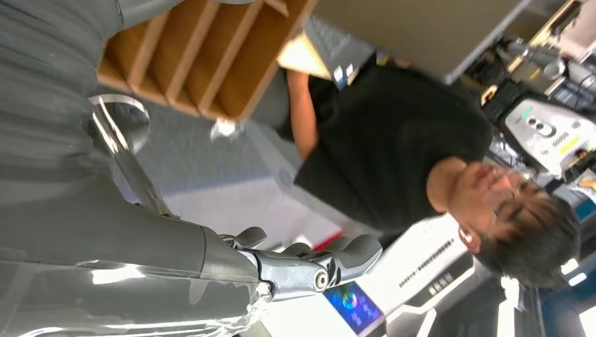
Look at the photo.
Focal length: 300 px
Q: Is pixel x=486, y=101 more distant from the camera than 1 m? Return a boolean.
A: true
